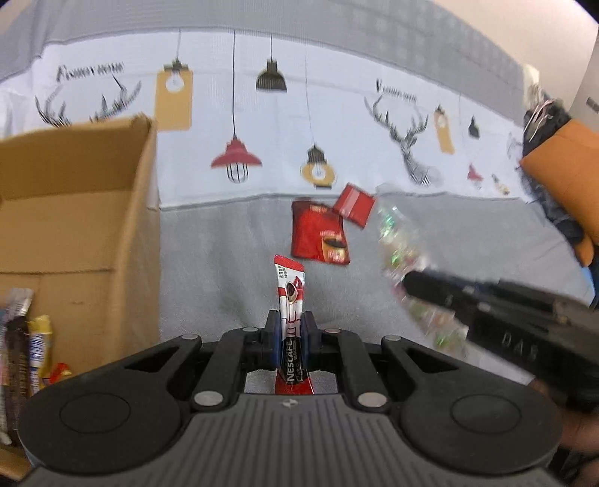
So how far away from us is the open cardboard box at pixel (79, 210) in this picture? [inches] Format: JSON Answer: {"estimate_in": 10.5}
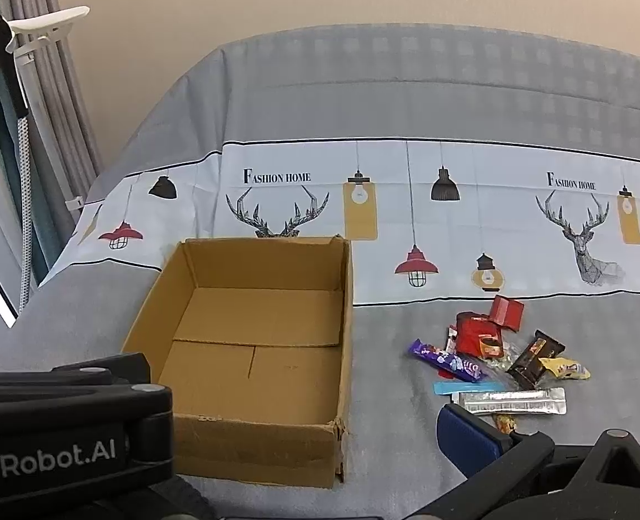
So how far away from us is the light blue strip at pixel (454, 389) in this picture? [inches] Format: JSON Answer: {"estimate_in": 21.4}
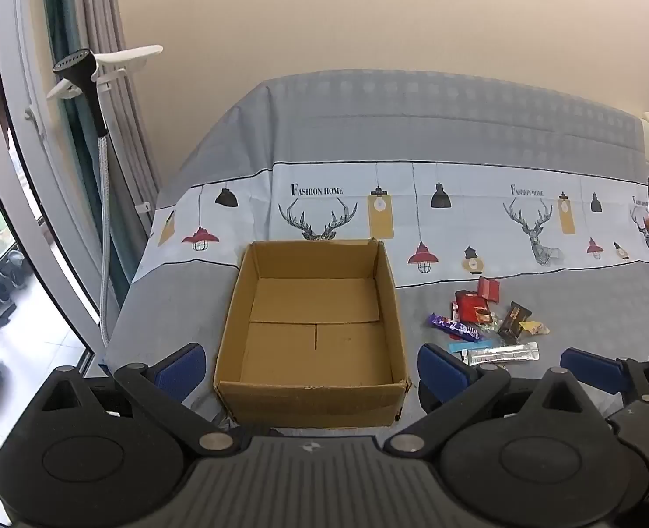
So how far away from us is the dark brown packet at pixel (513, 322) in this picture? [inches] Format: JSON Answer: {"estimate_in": 24.0}
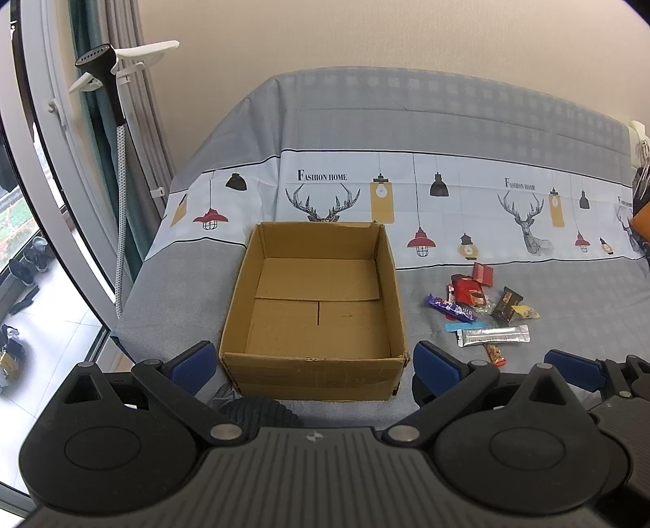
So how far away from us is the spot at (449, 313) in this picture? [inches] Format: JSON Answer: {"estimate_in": 23.9}
